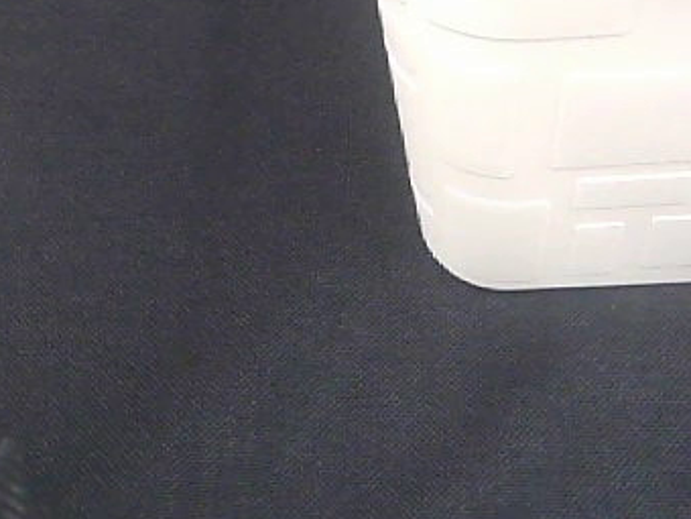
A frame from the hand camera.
**Question:** What depth would a depth sensor at the camera report for pixel x=364, y=304? (in centimeters) Roughly is fine. Say it as you would aloud.
**Answer:** thirty-nine centimetres

**Question:** Can you measure pixel x=505, y=100 to pixel x=155, y=253? (in centimeters) Roughly is fine. Say it as you would aloud.
**Answer:** eighteen centimetres

**Question:** Compute the depth of pixel x=155, y=253 in camera coordinates. (in centimeters) Roughly is fine. Say it as you would aloud.
**Answer:** forty-one centimetres

